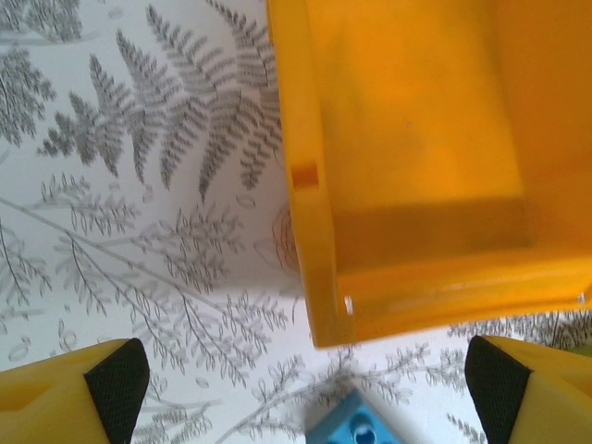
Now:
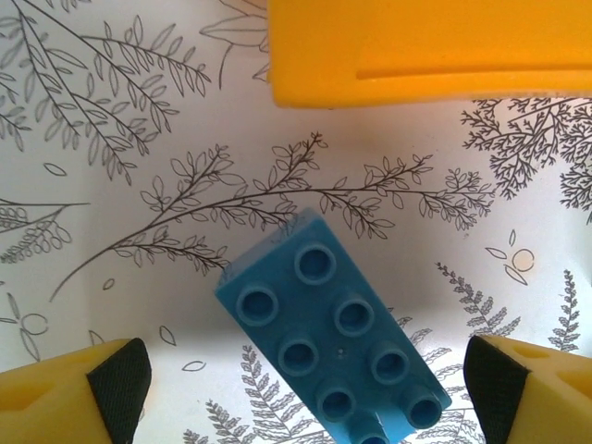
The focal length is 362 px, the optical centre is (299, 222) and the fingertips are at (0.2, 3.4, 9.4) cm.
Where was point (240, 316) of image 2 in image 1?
out of view
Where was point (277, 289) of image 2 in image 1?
out of view
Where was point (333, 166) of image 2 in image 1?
[366, 360]
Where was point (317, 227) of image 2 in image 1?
[362, 400]
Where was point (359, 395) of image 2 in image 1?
out of view
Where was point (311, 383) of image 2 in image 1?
out of view
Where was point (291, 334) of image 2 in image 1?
out of view
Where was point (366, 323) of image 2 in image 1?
out of view
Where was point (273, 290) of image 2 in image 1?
out of view
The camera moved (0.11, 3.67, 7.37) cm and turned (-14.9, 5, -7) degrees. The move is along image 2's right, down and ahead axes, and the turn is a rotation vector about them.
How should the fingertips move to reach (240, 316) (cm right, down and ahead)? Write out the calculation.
Same point in image 1: out of view, so can't triangulate
Depth by eye ≈ 8.2 cm
Right of the camera = (x - centre x) * depth / focal length = (240 - 299) * 8.2 / 362 = -1.3 cm
Down from the camera = (y - centre y) * depth / focal length = (316 - 222) * 8.2 / 362 = 2.1 cm
From the fingertips = (right, down, depth) - fingertips = (-1.3, 2.1, 8.2) - (0.2, 3.4, 9.4) = (-1.5, -1.3, -1.2) cm
Between the fingers? maybe
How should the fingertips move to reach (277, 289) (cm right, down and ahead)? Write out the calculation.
Same point in image 1: out of view, so can't triangulate
Depth by eye ≈ 8.5 cm
Right of the camera = (x - centre x) * depth / focal length = (277 - 299) * 8.5 / 362 = -0.5 cm
Down from the camera = (y - centre y) * depth / focal length = (289 - 222) * 8.5 / 362 = 1.6 cm
From the fingertips = (right, down, depth) - fingertips = (-0.5, 1.6, 8.5) - (0.2, 3.4, 9.4) = (-0.7, -1.8, -0.9) cm
Between the fingers? no
